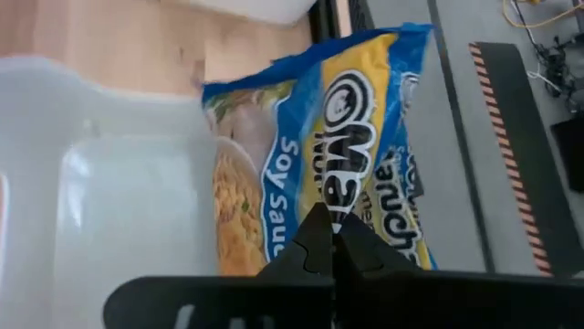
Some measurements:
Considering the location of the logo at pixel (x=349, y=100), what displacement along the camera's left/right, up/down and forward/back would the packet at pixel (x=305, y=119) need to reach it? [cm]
right by 1.4 cm, up by 0.3 cm and back by 2.1 cm
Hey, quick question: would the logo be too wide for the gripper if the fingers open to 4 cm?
no
